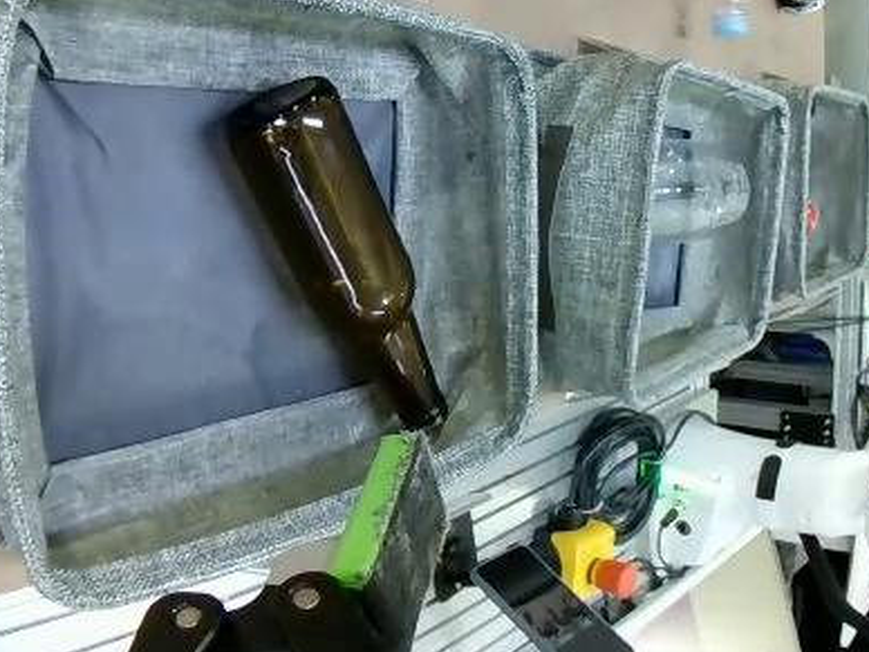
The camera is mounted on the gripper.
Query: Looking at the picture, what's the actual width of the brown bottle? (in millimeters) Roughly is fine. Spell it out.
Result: Fifty-five millimetres.
